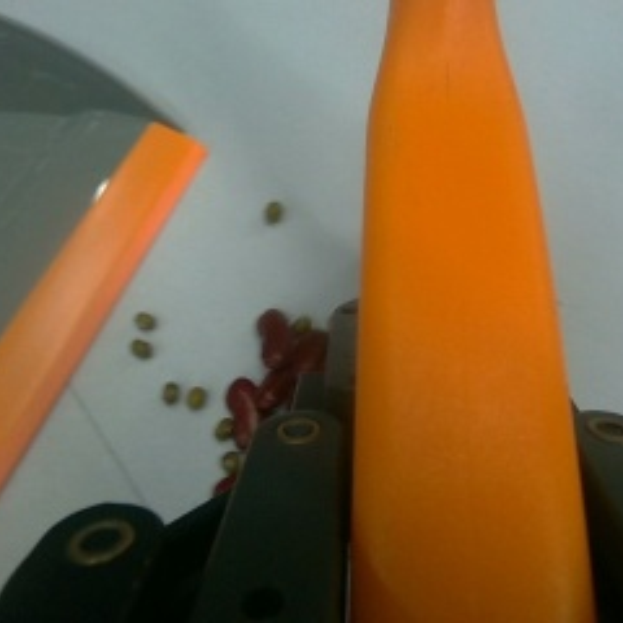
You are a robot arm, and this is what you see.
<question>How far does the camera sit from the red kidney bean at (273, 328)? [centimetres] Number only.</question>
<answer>13.7</answer>
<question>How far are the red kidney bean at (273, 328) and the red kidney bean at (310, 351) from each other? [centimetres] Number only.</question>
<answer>1.1</answer>
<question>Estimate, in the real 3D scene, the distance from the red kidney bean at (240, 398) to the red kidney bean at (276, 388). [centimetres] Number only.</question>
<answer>0.9</answer>
